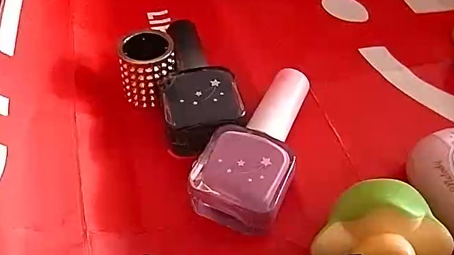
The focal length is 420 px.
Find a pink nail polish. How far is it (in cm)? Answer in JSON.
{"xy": [239, 180], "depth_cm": 15.4}
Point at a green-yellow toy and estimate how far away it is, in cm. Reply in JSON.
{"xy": [380, 220], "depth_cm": 12.9}
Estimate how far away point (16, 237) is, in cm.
12.3
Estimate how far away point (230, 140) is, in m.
0.164
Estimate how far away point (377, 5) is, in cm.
27.2
